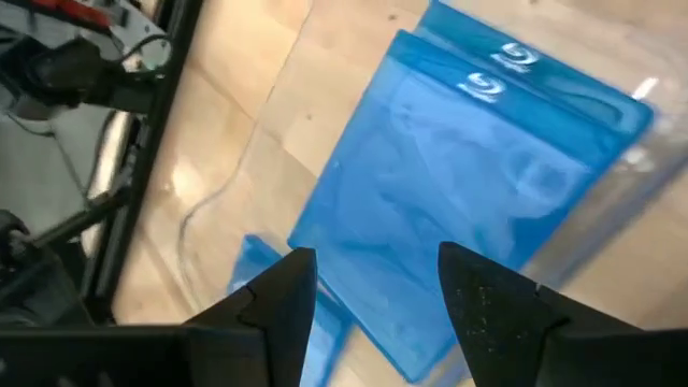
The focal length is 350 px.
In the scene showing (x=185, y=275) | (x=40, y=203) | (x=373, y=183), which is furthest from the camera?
(x=40, y=203)

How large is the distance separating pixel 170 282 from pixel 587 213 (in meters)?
0.444

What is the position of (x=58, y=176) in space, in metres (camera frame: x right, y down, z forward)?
(-2.210, -0.134, 2.656)

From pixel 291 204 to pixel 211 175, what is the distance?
0.420 feet

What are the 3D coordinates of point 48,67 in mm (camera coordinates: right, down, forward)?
(-292, -125, 339)

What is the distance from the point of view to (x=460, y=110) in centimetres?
19.4

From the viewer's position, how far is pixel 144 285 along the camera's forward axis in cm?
47.9

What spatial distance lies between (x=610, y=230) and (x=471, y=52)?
119 millimetres

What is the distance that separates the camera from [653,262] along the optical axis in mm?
164

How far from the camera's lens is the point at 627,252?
17.0cm

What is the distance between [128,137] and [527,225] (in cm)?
48.4

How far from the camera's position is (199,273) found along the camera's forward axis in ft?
1.307

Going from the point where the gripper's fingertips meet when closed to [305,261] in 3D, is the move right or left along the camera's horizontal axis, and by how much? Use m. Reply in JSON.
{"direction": "left", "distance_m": 0.021}

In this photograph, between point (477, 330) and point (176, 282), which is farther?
point (176, 282)

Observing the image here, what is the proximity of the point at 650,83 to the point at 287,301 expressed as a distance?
7.80 inches

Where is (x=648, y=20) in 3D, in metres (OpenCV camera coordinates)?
(0.145, -0.083, 0.165)

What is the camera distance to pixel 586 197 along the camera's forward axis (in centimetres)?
17.9

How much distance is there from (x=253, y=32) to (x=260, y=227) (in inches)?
7.51

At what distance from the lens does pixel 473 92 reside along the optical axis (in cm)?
19.1

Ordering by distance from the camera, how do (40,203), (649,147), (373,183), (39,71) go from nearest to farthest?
(649,147) → (373,183) → (39,71) → (40,203)

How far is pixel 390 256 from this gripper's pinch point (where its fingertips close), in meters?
0.115

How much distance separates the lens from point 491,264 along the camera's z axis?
86 mm

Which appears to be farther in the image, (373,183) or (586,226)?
(373,183)

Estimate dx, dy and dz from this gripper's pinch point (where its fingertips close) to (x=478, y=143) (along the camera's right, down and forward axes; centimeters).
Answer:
(6.2, -4.6, 7.9)

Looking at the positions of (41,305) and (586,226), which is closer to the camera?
(586,226)

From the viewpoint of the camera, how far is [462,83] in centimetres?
19.4

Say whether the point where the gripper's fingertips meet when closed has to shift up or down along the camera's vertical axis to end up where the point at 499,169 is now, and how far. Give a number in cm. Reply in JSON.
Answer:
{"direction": "up", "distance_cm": 3.2}
